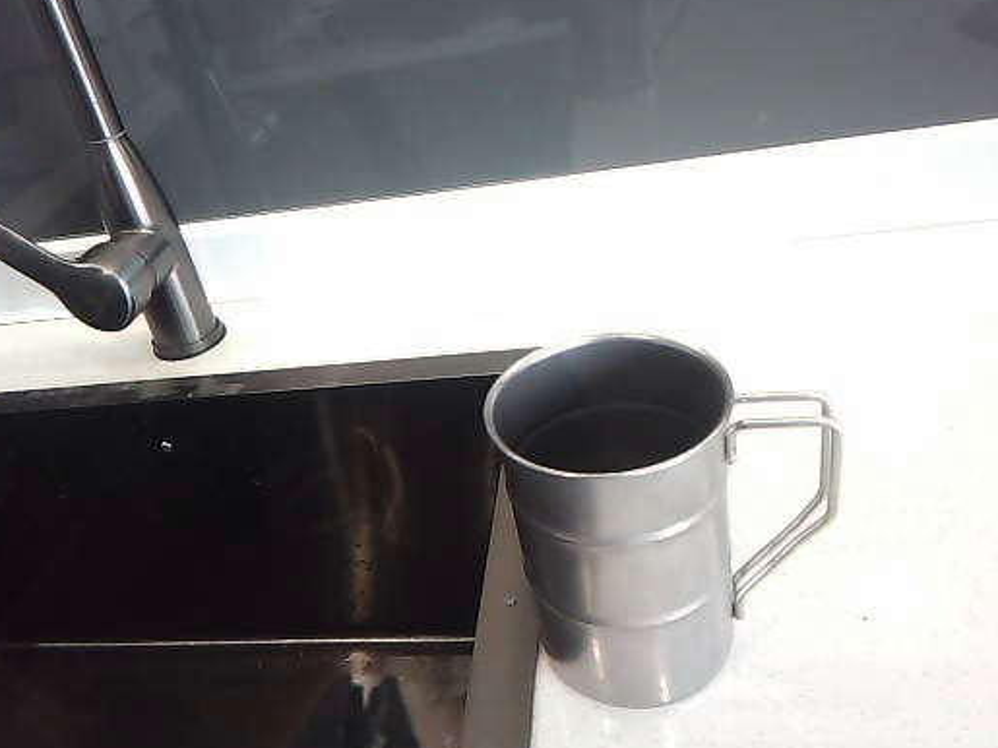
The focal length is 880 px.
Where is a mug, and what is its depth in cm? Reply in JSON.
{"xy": [617, 431], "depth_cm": 31.0}
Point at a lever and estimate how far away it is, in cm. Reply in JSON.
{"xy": [107, 285], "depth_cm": 49.1}
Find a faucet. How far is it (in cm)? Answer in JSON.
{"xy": [142, 272], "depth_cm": 51.5}
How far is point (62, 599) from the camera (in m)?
0.61
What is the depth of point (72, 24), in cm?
49.4
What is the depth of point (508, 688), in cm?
31.1
